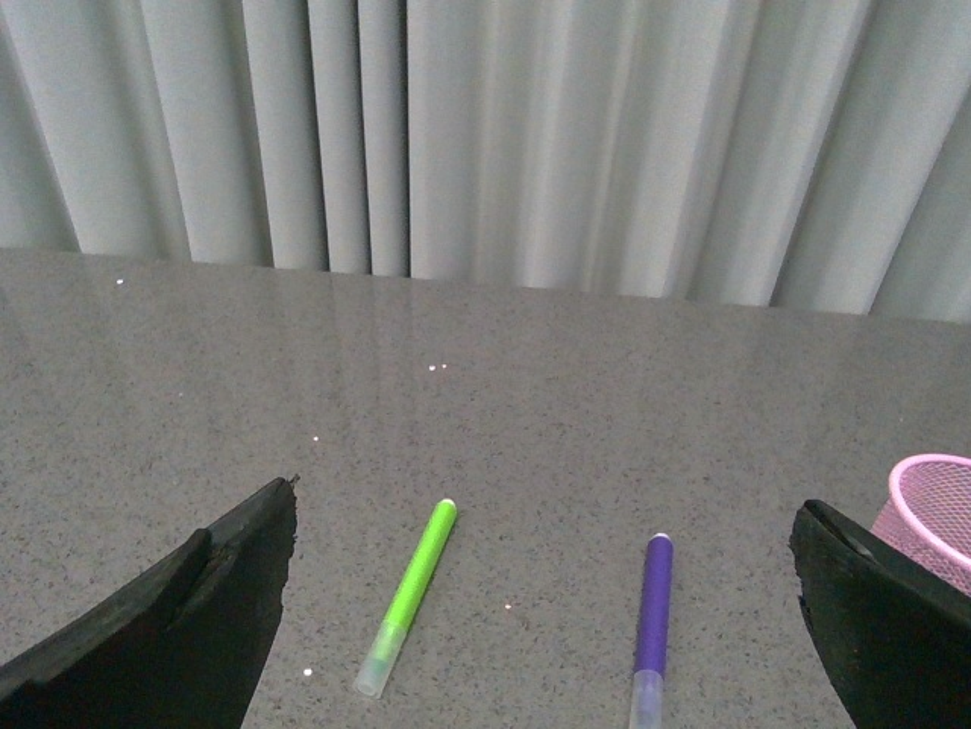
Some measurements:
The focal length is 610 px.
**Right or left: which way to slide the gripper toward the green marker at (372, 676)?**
Left.

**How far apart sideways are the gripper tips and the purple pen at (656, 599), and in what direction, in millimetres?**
Right 91 mm.

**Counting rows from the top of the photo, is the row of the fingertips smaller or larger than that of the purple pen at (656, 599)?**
Smaller.

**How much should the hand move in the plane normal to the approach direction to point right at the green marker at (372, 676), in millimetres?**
Left 67 mm, then down 223 mm.

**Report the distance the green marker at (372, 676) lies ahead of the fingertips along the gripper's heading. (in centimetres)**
11.5 cm.

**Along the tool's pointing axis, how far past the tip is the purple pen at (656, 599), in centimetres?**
16.0 cm.

